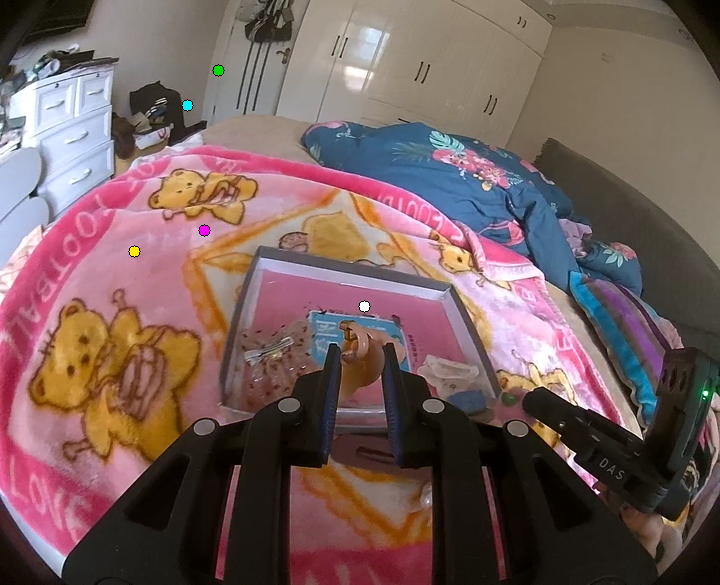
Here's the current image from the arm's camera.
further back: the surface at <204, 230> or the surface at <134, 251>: surface at <204, 230>
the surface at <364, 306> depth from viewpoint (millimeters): 382
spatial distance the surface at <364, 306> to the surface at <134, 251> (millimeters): 345
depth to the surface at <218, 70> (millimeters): 2100
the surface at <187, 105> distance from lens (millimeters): 1997
